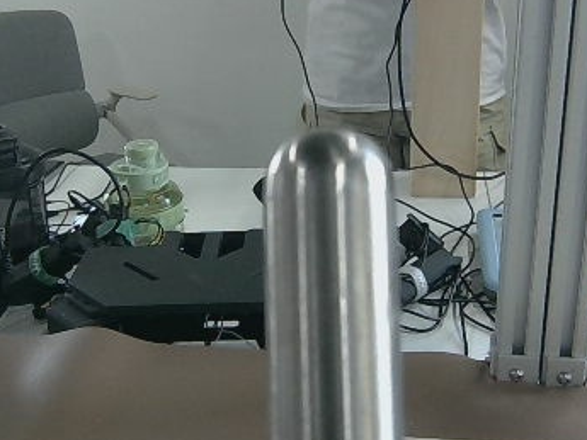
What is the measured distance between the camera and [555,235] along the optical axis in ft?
1.738

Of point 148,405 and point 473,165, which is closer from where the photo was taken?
point 148,405

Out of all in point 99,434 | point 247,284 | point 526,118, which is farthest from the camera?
point 247,284

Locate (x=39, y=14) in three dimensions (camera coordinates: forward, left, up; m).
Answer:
(2.280, 0.741, 0.602)

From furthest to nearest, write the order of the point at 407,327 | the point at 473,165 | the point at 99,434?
the point at 473,165, the point at 407,327, the point at 99,434

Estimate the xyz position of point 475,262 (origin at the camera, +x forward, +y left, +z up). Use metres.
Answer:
(0.972, -0.222, -0.052)

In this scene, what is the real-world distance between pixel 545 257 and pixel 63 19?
6.856 feet

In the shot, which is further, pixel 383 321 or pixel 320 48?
pixel 320 48

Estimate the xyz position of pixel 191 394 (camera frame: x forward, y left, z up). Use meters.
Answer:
(0.584, 0.075, -0.128)

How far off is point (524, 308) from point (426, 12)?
2.072ft

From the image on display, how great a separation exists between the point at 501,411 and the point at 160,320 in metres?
0.289

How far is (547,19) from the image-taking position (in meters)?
0.477

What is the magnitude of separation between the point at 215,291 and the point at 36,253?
256 millimetres

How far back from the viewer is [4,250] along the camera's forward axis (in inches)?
35.12

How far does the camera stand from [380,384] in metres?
0.100

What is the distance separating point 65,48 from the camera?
93.22 inches

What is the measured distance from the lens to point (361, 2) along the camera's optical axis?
1421 mm

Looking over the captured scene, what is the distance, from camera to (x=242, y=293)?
68.0cm

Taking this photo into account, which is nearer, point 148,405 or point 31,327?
point 148,405

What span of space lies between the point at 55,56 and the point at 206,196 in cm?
135.7

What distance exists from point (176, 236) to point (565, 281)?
15.55 inches

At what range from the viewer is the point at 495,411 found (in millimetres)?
547

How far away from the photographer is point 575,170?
1.676 feet
